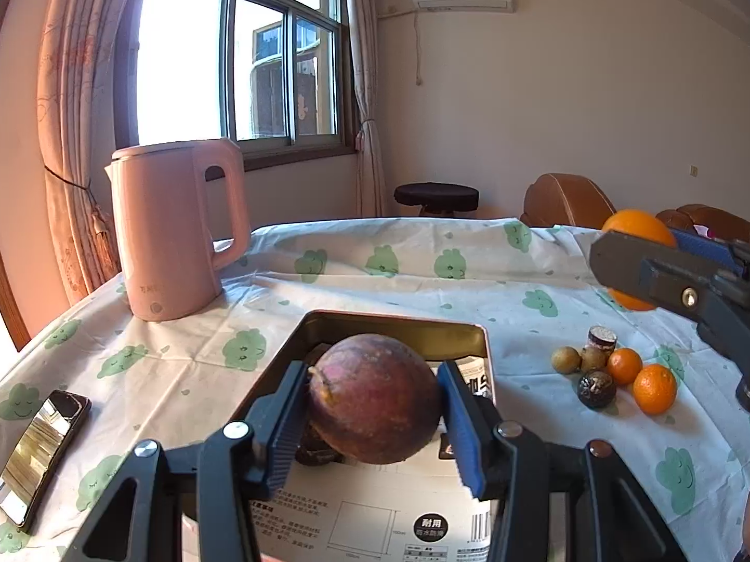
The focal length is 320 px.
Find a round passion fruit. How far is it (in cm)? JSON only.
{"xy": [376, 398], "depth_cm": 9.1}
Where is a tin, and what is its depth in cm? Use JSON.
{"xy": [397, 324], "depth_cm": 25.8}
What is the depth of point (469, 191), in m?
2.051
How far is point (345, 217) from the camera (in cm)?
228.3
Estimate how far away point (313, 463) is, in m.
0.175
